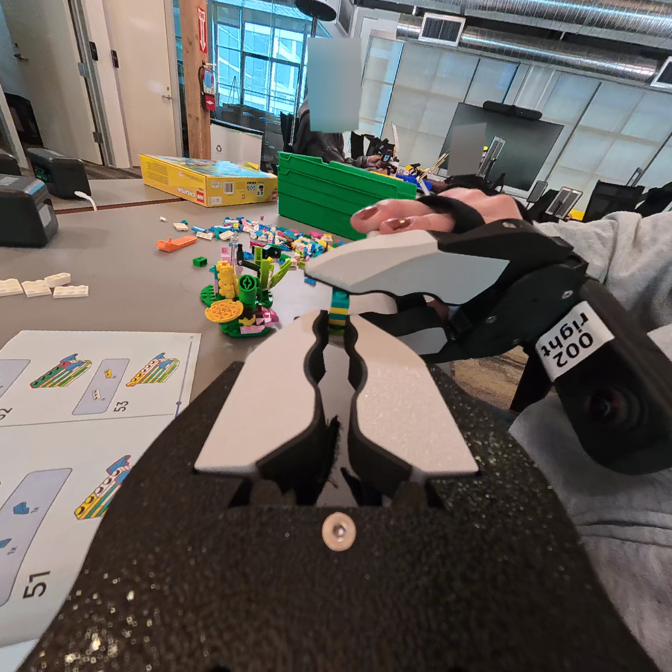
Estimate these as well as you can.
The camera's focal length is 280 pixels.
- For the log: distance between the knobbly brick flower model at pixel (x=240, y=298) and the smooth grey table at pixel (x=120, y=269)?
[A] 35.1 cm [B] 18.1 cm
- B
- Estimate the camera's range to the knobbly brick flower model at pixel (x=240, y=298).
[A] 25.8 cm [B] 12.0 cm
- A
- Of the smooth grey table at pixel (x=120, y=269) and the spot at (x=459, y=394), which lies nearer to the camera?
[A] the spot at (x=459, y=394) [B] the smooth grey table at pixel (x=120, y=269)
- A
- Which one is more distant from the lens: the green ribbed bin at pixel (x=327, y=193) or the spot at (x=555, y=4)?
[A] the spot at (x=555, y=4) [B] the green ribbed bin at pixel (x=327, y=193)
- A
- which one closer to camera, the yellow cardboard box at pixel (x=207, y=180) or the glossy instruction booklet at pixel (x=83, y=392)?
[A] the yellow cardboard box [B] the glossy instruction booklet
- B
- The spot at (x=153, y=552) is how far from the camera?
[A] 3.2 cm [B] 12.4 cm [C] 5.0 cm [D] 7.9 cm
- C
